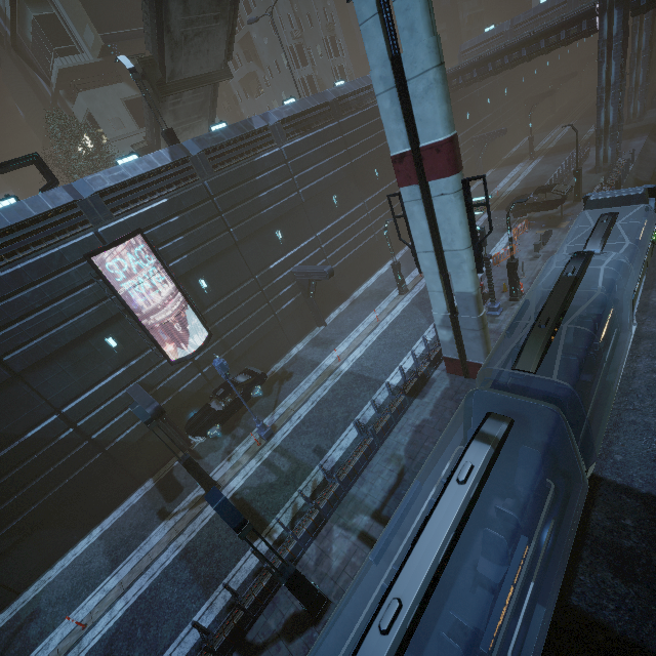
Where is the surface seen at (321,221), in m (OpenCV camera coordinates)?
(-0.49, -7.86, 24.30)

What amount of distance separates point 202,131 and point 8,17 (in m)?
21.5

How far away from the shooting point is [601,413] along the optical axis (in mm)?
9594

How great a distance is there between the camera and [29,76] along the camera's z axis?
1318 inches

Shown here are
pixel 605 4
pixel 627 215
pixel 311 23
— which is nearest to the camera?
pixel 627 215

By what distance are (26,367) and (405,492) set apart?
53.8 ft

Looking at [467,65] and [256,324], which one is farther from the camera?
[467,65]

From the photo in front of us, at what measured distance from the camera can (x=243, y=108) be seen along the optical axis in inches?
1775

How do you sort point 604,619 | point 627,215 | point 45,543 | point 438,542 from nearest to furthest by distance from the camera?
point 438,542 → point 604,619 → point 627,215 → point 45,543

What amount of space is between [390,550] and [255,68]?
51897 millimetres

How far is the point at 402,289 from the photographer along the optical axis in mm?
23828

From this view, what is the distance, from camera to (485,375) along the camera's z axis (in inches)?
571

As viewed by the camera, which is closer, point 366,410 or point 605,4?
point 366,410

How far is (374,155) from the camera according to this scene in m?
27.0

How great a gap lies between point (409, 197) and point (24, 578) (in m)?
23.4

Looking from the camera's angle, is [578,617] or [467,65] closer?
[578,617]

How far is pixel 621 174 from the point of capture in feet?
81.5

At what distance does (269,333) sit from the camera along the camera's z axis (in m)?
22.4

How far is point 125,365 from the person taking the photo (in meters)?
16.7

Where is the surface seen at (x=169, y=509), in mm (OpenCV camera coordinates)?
(-7578, 8706, 15695)

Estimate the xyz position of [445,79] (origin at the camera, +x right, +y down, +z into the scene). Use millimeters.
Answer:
(3307, -7004, 9242)

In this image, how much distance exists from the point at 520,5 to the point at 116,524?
9812 cm

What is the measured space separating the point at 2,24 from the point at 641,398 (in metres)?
54.8
